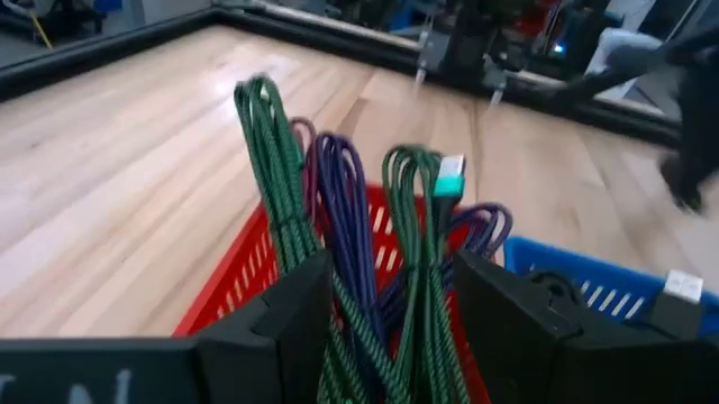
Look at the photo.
[request] When adding a border on one side to centre the red basket located at (245, 273), which side gets the border, left or right?
[reply] left
[request] Pushed sideways the short way to the frame's border, which border does the blue basket located at (618, 290) hit, left or right?
[reply] right
